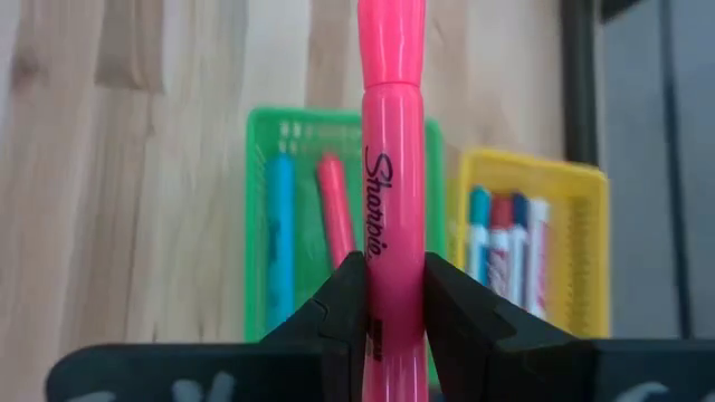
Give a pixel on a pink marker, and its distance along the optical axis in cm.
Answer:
(391, 201), 9.1 cm

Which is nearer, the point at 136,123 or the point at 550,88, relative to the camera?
the point at 136,123

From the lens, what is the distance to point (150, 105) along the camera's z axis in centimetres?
23.1

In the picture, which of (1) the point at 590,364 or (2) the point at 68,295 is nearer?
(1) the point at 590,364

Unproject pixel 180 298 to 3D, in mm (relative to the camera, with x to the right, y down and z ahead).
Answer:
(-112, 60, 226)

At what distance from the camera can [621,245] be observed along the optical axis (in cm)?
104.8

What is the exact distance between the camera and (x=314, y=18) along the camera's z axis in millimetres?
266

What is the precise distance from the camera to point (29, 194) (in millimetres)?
210

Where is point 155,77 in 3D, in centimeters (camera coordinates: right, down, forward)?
(-13.2, -8.2, 23.4)

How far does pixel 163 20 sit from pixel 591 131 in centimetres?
33.9

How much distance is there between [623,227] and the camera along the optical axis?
1055 millimetres

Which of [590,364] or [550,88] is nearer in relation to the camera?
[590,364]

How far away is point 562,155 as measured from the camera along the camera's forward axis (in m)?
0.312

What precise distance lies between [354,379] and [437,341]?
0.088ft

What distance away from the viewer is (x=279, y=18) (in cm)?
25.9

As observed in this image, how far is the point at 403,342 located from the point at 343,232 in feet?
0.490

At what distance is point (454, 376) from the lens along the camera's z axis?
3.00 inches

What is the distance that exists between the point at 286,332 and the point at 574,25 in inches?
14.69
